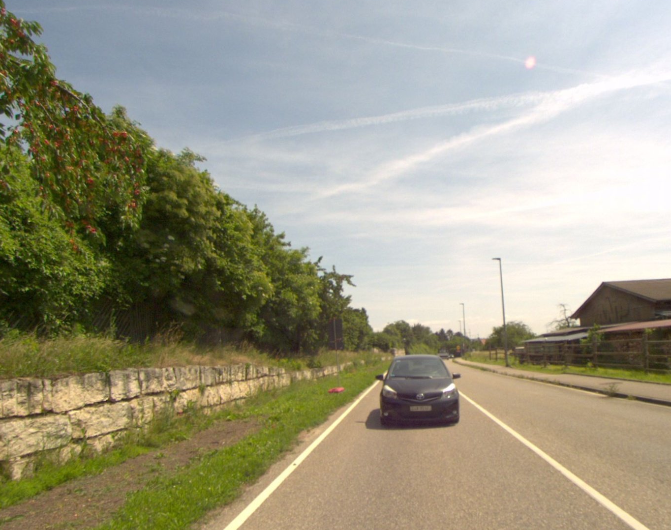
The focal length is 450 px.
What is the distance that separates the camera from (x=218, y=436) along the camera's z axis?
9.69 m

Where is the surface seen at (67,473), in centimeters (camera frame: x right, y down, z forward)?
(-370, 295, 654)

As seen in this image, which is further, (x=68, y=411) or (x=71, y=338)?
(x=71, y=338)

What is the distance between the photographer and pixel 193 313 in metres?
13.8

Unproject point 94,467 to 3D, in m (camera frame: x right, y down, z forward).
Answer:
(-3.47, 3.00, 6.77)

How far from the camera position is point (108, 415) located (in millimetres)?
7892

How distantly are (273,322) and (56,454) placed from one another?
15215mm

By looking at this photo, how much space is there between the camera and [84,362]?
27.2 feet

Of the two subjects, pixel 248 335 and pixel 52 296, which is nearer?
pixel 52 296

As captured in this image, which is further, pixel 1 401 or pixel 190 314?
pixel 190 314

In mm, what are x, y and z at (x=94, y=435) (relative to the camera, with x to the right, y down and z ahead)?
(-3756, 2748, 7428)

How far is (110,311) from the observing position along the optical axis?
1068 cm

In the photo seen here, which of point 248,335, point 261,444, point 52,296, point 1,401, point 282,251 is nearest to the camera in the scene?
point 1,401

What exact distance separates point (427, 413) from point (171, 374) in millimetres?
5576

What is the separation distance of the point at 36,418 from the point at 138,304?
5.98 metres

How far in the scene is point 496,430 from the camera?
823cm

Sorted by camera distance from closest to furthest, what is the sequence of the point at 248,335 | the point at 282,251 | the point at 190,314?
the point at 190,314, the point at 248,335, the point at 282,251

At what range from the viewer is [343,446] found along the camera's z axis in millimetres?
7759

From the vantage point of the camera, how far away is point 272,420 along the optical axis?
37.6 ft

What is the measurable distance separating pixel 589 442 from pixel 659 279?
122 feet

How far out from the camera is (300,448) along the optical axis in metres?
7.88

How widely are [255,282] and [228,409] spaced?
5524 millimetres

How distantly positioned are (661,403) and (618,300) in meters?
29.4
